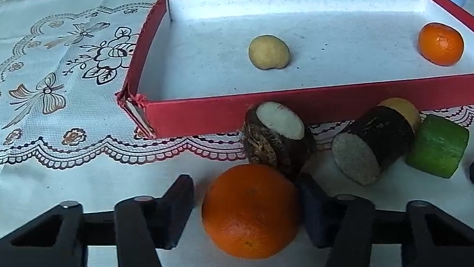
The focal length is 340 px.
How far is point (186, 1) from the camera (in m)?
0.33
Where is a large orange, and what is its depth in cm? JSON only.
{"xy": [250, 211], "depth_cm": 12.3}
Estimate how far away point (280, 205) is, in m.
0.13
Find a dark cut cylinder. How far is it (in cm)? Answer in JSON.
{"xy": [371, 144], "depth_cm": 15.8}
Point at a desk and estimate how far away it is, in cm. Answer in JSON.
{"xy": [22, 199], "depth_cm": 16.2}
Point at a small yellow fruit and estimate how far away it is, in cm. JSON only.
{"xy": [268, 52], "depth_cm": 25.1}
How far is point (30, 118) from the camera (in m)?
0.22
